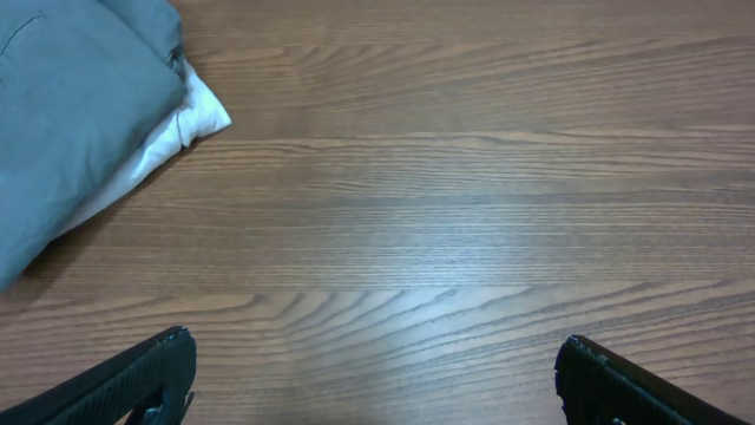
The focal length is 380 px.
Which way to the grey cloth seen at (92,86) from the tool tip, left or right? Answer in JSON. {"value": "left"}
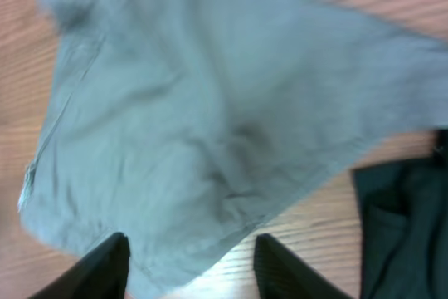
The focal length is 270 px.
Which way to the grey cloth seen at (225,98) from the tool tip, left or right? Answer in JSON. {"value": "right"}
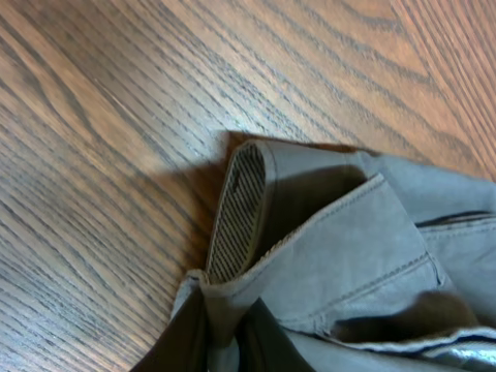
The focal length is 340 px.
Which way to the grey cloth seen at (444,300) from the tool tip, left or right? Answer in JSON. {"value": "right"}
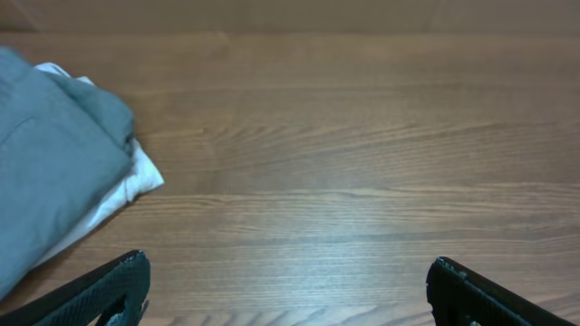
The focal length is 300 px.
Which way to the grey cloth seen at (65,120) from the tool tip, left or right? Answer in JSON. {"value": "left"}
